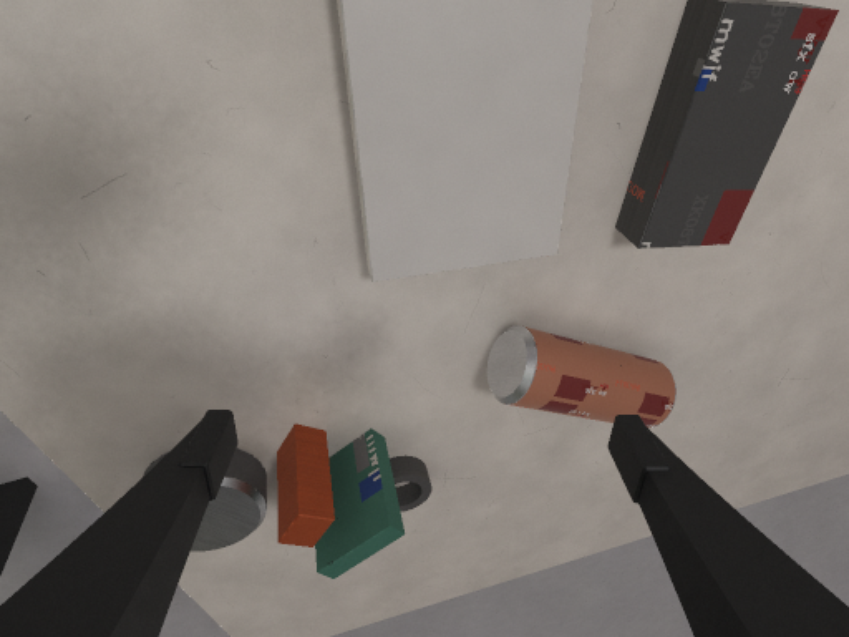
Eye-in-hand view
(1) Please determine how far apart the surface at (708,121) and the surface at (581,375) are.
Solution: 16.2 centimeters
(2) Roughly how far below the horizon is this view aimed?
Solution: 51°
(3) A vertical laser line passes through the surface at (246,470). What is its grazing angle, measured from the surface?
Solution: 0°
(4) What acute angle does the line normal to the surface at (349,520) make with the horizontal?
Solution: 0°
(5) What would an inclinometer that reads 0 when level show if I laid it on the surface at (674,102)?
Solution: 90°
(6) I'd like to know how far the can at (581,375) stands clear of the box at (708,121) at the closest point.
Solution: 7.6 centimeters
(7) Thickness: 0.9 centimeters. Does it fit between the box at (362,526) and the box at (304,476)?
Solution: Yes
